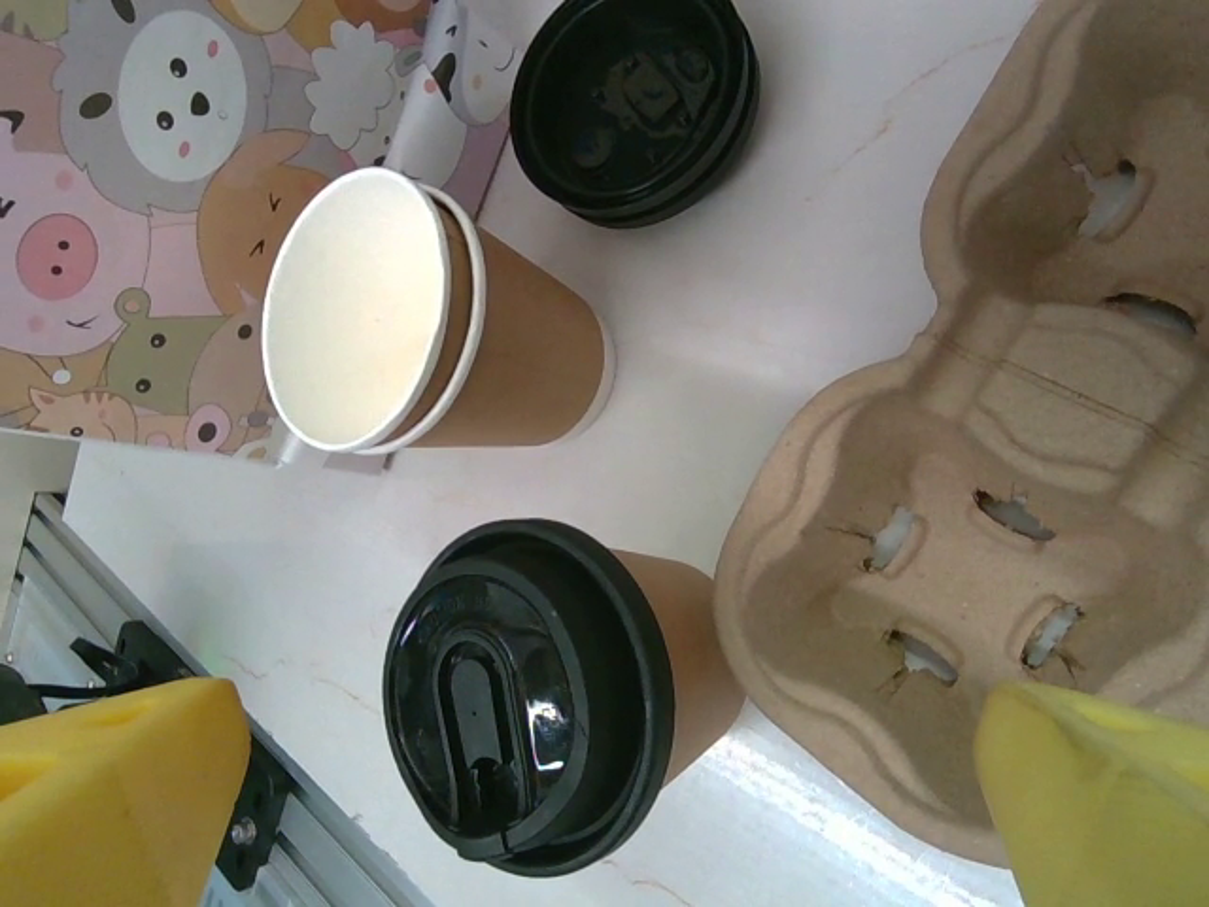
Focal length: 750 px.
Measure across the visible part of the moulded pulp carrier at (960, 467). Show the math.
Actual size ≈ 16.9 cm
Edges: (960, 133), (960, 855)
Size in pixels = 855 - 133 = 722 px
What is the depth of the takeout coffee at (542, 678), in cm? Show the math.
Actual size ≈ 7.8 cm
Edges: (426, 573), (661, 786)
Size in pixels = √((661 - 426)² + (786 - 573)²) = 317 px
Distance = focal length × actual size / size in pixels = 750 × 7.8 / 317 = 18.5 cm
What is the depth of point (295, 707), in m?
0.391
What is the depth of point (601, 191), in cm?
26.6
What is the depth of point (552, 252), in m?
0.319
